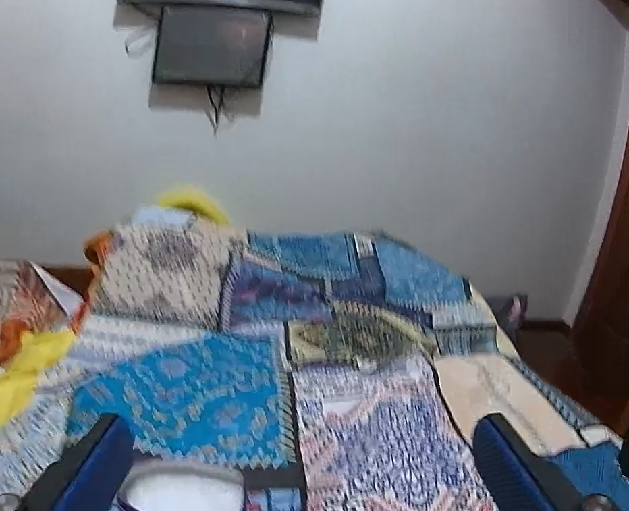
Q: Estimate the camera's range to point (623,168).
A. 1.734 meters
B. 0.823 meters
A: A
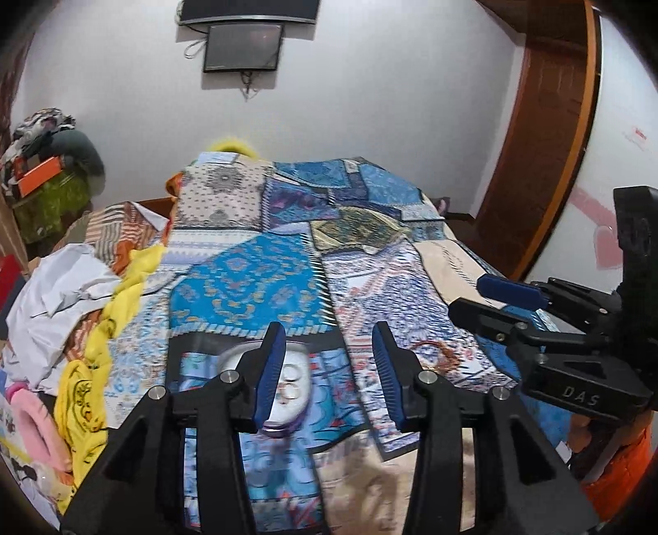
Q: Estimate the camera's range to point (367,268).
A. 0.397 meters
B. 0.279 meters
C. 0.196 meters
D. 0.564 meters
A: A
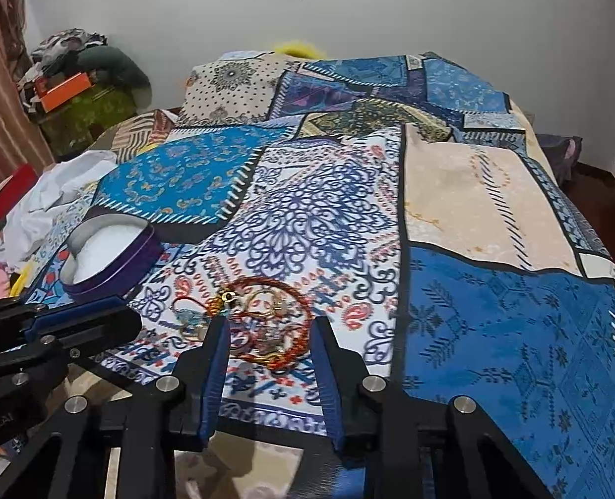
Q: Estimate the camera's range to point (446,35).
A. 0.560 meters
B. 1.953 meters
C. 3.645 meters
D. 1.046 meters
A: D
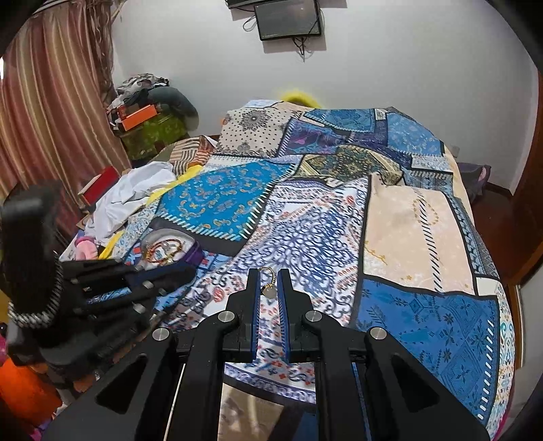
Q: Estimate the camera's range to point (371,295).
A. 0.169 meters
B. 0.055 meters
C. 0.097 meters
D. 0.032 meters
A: A
